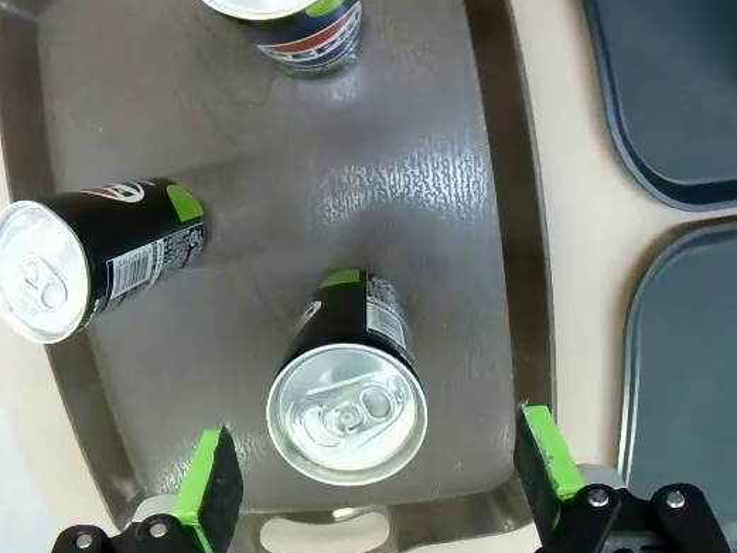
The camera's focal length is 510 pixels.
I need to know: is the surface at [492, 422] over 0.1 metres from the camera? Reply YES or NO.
YES.
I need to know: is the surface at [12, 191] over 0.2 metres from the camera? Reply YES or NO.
YES.
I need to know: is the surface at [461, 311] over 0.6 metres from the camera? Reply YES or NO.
NO.
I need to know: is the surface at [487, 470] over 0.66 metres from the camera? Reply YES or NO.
NO.
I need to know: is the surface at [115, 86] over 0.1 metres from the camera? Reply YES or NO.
YES.
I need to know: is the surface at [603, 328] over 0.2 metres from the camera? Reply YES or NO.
YES.
